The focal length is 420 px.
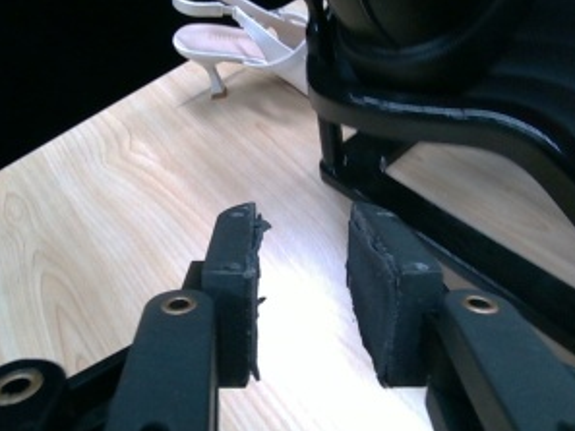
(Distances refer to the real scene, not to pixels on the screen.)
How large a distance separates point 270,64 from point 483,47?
20.4 centimetres

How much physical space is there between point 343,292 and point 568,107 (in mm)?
155

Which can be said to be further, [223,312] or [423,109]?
[423,109]

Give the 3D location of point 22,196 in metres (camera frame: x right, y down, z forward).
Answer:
(-0.255, -0.019, 0.392)

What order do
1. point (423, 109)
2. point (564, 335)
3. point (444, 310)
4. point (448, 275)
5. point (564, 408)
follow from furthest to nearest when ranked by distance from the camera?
point (448, 275) > point (564, 335) > point (423, 109) > point (444, 310) > point (564, 408)

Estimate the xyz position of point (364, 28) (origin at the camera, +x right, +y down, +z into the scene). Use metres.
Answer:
(0.033, -0.082, 0.184)

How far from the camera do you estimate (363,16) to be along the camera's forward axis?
0.580 feet

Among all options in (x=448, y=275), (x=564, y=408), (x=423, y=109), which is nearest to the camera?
(x=564, y=408)

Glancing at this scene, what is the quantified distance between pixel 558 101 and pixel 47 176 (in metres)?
0.415

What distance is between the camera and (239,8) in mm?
363

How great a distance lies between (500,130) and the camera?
0.187 metres

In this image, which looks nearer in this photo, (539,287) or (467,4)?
(467,4)

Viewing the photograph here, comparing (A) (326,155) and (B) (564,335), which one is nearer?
(B) (564,335)

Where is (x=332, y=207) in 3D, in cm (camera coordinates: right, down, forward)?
(3.3, -0.6, 31.6)

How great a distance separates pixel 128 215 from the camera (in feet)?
1.147

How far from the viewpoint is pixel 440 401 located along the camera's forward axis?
0.071 meters

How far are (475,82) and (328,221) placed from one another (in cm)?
13.9

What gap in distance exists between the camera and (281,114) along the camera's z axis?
39.6 cm

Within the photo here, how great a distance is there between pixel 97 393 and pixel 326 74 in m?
0.208

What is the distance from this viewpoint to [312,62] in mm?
247

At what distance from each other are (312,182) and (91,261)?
18.5 cm

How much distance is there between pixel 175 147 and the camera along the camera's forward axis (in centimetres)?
39.5

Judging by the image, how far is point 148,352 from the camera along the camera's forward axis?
59 mm
